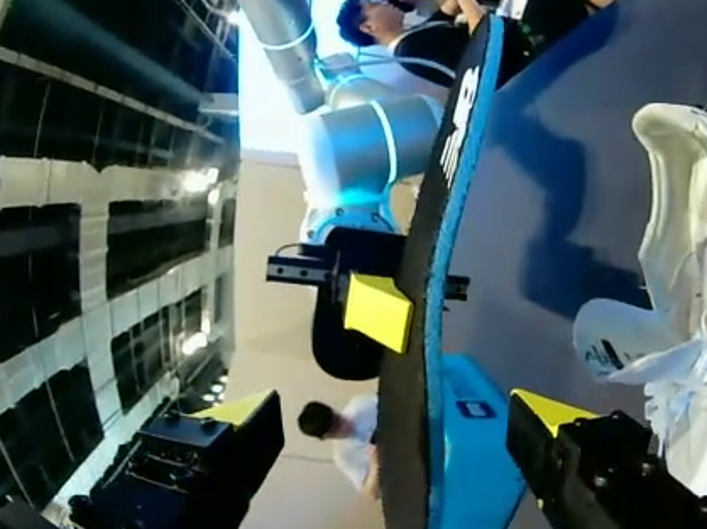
> Would you say the insole seen at [442, 234] is behind the spot at [614, 112], depth-wise, from the camera's view? True or false?
false
> The spot at [609, 136]: less than 0.5 metres from camera? True or false?
true
> Checking: how far is the spot at [484, 430] from my camera right now? Roughly is fine.
0.44 metres
